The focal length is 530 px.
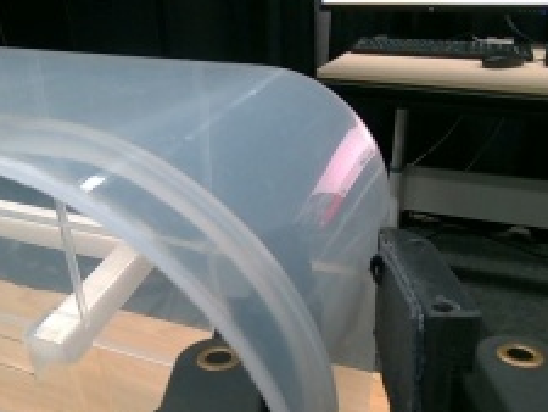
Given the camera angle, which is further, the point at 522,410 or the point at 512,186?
the point at 512,186

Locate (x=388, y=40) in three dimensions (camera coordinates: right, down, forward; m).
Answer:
(0.303, -0.435, 1.406)

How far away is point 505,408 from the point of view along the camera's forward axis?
0.192 feet

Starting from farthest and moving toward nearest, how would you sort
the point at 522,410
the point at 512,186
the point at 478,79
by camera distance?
the point at 512,186 → the point at 478,79 → the point at 522,410

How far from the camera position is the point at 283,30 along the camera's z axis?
6.029 feet

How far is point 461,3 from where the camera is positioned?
132.8cm

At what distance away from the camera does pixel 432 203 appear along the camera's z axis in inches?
64.10

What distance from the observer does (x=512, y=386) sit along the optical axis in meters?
0.062

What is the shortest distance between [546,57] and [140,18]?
1.044m

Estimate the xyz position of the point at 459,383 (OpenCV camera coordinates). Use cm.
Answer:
(2.6, 2.5, 7.2)

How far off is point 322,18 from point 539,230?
3.565 feet

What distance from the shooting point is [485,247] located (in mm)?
1887

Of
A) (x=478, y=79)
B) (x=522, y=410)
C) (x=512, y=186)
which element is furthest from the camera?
(x=512, y=186)

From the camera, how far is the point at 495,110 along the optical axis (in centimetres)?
94.9

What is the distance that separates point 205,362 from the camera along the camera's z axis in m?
0.071

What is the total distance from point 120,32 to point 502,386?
1555 millimetres

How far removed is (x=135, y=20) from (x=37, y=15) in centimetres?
25.2

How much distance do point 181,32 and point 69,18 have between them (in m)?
0.306

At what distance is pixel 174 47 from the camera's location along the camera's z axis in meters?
1.543

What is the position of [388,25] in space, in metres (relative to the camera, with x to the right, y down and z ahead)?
(0.336, -0.526, 1.563)

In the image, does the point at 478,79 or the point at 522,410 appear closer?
the point at 522,410

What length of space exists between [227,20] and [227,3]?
0.051 metres

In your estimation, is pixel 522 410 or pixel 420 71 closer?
pixel 522 410
